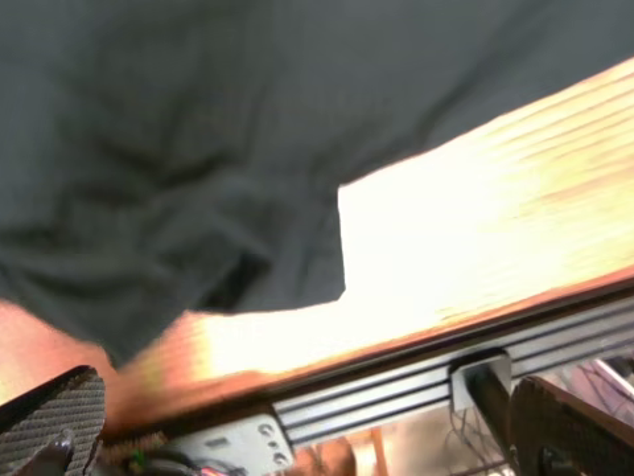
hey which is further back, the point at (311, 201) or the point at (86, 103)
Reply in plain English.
The point at (311, 201) is farther.
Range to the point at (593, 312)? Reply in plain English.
The depth is 308 millimetres.
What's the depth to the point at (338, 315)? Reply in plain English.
Roughly 287 millimetres.
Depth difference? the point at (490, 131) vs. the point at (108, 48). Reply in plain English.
Something like 50 millimetres.
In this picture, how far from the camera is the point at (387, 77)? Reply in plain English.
That's 209 millimetres.
